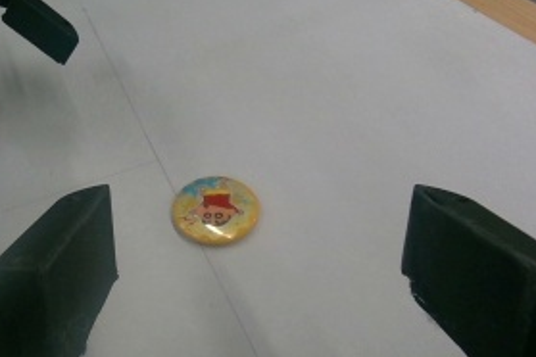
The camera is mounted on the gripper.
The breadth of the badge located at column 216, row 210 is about 0.043 metres.
